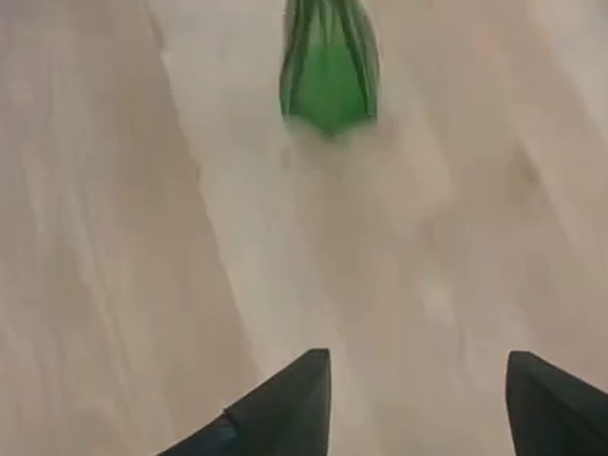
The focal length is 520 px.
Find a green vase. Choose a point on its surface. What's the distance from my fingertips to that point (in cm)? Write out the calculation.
Where the fingertips would meet: at (425, 369), depth ≈ 10.9 cm
Green vase: at (329, 67), depth ≈ 27.8 cm
Forward = object depth − fingertip depth = 27.8 − 10.9 = 16.9 cm
Right of the fingertips ≈ -3.5 cm
Down from the fingertips ≈ -13.3 cm
Total distance = √(forward² + right² + down²) = √(16.9² + (-3.5)² + (-13.3)²) = 21.8 cm
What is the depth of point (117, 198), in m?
0.30
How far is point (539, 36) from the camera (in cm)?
34.3
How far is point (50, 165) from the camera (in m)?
0.31
